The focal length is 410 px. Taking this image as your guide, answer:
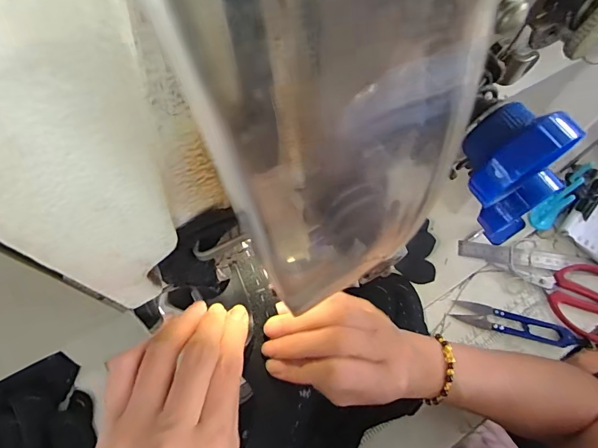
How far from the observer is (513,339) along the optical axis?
41.8 centimetres

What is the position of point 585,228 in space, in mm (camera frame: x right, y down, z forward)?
(339, 6, 464)

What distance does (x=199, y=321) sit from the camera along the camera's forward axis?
8.89 inches

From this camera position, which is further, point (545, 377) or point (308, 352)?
point (545, 377)

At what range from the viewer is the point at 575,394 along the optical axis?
0.342 meters

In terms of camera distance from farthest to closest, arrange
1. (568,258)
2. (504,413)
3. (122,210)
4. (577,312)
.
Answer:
(568,258) → (577,312) → (504,413) → (122,210)

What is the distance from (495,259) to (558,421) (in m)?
0.178

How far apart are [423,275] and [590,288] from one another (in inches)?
7.84

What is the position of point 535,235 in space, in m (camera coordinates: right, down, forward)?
(0.289, 0.013, 0.484)

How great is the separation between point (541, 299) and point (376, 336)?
1.000ft

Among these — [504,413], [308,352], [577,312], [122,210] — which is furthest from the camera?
[577,312]

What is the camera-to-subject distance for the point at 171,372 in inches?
7.75

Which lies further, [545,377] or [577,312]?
[577,312]

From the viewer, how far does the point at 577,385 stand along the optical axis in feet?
1.130

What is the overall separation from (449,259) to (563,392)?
0.171 m

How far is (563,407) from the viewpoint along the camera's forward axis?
33.8 cm

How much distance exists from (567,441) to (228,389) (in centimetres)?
34.5

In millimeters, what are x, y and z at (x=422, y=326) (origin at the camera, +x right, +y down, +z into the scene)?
(125, 104, 408)

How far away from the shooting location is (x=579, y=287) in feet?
1.434

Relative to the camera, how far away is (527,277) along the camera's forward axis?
1.484 feet

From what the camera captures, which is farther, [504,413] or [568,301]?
[568,301]

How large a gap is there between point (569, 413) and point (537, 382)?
1.44 inches

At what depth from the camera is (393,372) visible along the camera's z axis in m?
0.228
